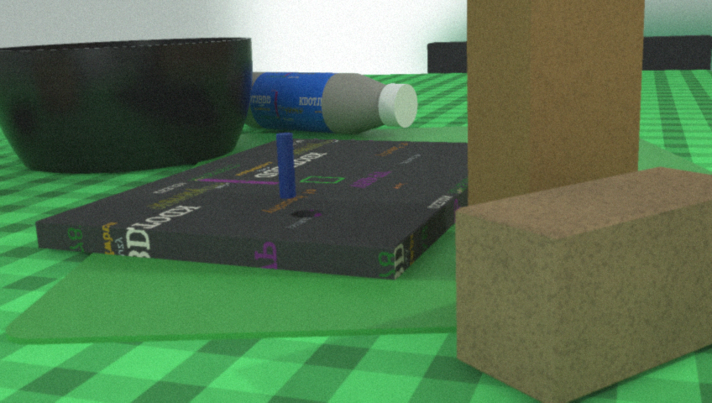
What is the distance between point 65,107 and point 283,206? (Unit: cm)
19.2 cm

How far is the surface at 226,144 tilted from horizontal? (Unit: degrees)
62 deg

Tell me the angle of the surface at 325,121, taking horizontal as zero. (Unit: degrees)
60 deg

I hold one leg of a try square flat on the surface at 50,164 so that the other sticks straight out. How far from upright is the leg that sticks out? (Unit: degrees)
62 deg

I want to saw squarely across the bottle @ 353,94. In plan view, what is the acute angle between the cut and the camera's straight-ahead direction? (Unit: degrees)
36 deg

